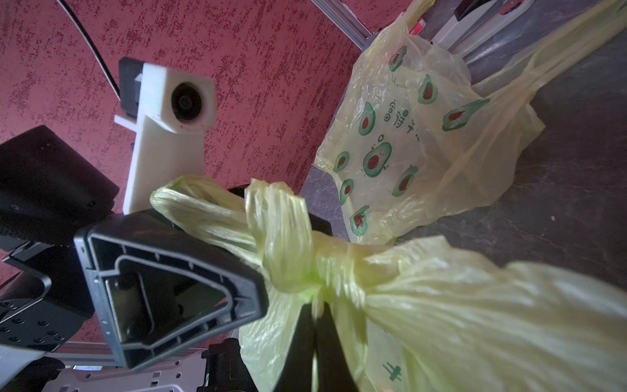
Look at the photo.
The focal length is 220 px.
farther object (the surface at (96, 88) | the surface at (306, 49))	The surface at (306, 49).
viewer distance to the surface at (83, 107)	0.453m.
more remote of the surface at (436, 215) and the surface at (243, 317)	The surface at (436, 215).
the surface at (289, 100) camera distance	0.623m.
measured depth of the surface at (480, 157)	0.230m.
